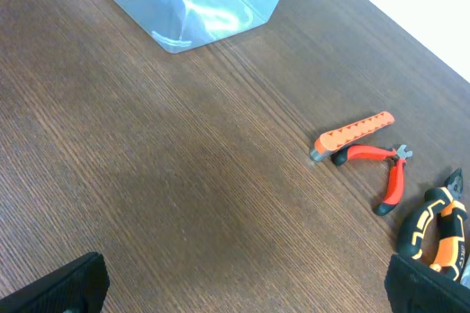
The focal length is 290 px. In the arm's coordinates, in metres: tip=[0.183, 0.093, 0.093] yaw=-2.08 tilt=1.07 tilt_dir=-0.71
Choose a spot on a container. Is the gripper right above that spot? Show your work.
Container: pixel (185, 23)
Where the gripper would land: (184, 310)
Error right in the image ~ -0.034 m
Error up in the image ~ 0.226 m
Image right, in the arm's axes = (cos(yaw), sin(yaw)) = (cos(-2.08), sin(-2.08)) = (-0.487, -0.873)
Image up, in the arm's axes = (-sin(yaw), cos(yaw)) = (0.873, -0.487)
Move = error right * image right + error up * image up = -0.034 * (-0.487, -0.873) + 0.226 * (0.873, -0.487) = (0.214, -0.080) m
New position = tip + move = (0.183, 0.093) + (0.214, -0.080) = (0.397, 0.013) m
Distance to move = sqrt(0.214**2 + (-0.080)**2) = 0.228 m
Lined up (within 0.02 m)? 0.228 >= 0.02, so no
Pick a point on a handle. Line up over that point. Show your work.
Handle: pixel (356, 152)
Where the gripper would land: (184, 310)
Error right in the image ~ 0.147 m
Error up in the image ~ 0.144 m
Image right, in the arm's axes = (cos(yaw), sin(yaw)) = (cos(-2.08), sin(-2.08)) = (-0.487, -0.873)
Image up, in the arm's axes = (-sin(yaw), cos(yaw)) = (0.873, -0.487)
Move = error right * image right + error up * image up = 0.147 * (-0.487, -0.873) + 0.144 * (0.873, -0.487) = (0.054, -0.198) m
New position = tip + move = (0.183, 0.093) + (0.054, -0.198) = (0.237, -0.105) m
Distance to move = sqrt(0.054**2 + (-0.198)**2) = 0.205 m
Lined up to begin with (within 0.02 m)? 0.205 >= 0.02, so no
